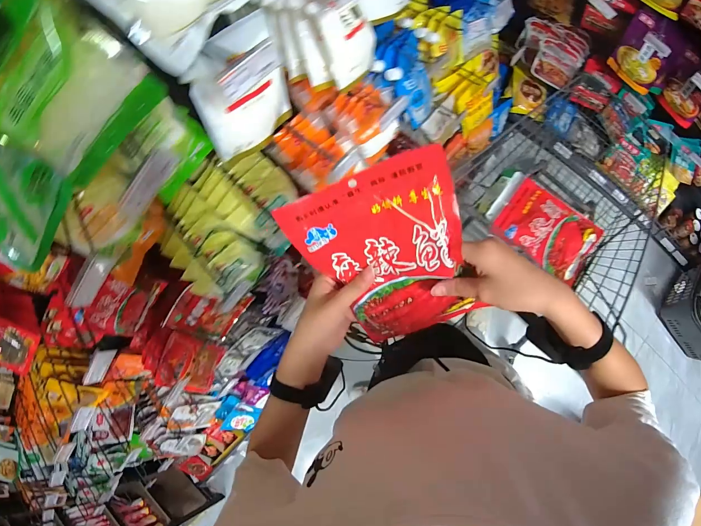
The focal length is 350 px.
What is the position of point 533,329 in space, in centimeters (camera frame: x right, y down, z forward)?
(21.9, 8.2, 36.6)

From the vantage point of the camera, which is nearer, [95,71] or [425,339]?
[95,71]

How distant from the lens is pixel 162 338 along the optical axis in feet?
2.454

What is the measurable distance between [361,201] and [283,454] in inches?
13.30

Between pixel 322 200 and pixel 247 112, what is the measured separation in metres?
0.327

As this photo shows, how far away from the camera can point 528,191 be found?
72.9cm

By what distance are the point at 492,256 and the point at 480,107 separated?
3.071 feet

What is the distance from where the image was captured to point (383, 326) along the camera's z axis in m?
0.426

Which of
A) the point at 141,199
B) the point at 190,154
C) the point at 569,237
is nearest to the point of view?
the point at 141,199

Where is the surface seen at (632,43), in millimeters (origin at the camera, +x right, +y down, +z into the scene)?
(875, -675, 621)

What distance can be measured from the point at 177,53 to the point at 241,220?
478 mm

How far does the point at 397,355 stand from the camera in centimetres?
57.3

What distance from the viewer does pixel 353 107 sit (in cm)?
68.1

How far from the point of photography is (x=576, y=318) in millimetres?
287

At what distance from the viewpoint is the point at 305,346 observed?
0.380 metres

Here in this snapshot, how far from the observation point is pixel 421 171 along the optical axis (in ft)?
1.002

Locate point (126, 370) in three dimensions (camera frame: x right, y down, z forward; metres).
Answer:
(-0.642, 0.312, 0.797)

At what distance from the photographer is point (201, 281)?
2.253 ft

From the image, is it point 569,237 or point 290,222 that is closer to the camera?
point 290,222

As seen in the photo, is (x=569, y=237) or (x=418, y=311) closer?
(x=418, y=311)

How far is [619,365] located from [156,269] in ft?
2.902

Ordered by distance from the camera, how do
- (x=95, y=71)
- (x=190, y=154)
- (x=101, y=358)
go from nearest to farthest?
(x=95, y=71) → (x=101, y=358) → (x=190, y=154)

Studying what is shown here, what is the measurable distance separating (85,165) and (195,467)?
1.561m
